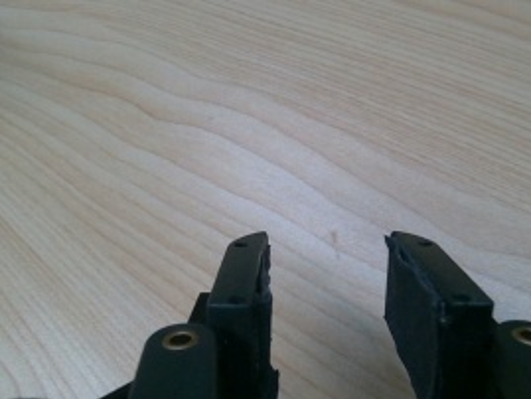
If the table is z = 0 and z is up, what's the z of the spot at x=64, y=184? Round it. 0 centimetres.
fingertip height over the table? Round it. 2 centimetres.
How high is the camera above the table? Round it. 12 centimetres.
